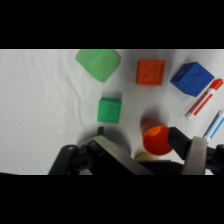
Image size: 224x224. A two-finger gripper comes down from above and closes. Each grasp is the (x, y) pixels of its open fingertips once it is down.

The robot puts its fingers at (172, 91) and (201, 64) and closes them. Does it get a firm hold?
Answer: Yes

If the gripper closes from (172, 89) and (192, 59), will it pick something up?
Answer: Yes

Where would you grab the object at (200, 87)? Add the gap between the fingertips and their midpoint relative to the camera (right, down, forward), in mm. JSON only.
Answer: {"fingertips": [[186, 61], [189, 97]], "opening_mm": 90, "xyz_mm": [190, -84, 302]}

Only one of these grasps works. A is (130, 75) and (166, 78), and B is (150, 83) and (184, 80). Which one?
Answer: A

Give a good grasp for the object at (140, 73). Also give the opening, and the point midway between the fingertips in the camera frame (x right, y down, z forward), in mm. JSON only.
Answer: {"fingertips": [[131, 74], [165, 72]], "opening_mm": 84, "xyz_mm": [90, -101, 302]}

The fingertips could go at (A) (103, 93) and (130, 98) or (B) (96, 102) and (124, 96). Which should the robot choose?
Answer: B

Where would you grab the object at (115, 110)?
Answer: [[95, 107], [124, 111]]

